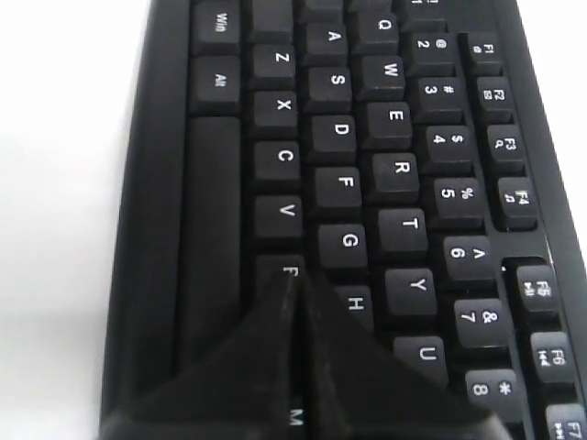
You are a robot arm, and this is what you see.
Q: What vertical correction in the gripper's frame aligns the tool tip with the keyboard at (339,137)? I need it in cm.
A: Go 4.1cm up.
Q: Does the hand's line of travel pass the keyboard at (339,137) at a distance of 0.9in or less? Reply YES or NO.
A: NO
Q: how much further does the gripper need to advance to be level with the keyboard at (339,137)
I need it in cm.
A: 4.6cm along the approach axis.
